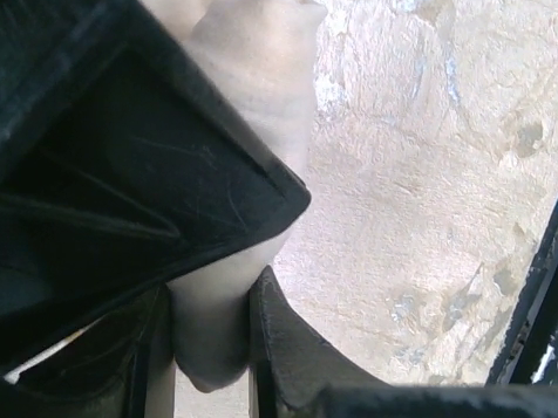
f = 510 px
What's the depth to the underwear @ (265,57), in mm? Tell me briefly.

From where the picture was taken, the underwear @ (265,57) is about 107 mm away.

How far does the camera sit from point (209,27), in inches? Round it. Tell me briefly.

Along the camera's viewing axis, point (209,27) is 4 in out.

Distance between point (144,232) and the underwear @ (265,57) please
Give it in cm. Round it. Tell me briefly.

A straight line from point (144,232) to the underwear @ (265,57) would be 5 cm long.

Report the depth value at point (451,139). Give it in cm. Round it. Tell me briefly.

From the lens, point (451,139) is about 18 cm away.

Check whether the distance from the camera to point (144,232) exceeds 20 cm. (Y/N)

N

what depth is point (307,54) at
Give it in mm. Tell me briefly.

The estimated depth of point (307,54) from the camera is 113 mm.

